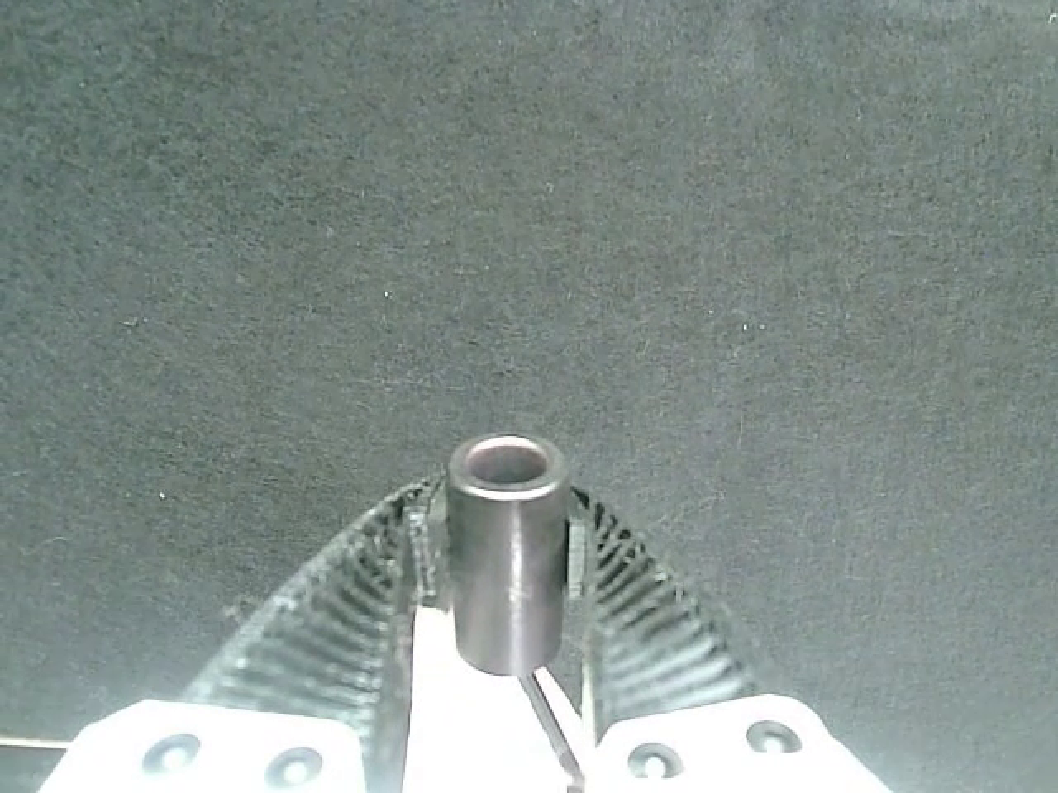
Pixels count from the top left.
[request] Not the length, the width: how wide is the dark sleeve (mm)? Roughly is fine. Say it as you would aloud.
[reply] nineteen millimetres
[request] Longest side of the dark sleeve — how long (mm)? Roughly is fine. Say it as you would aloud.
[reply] forty-one millimetres
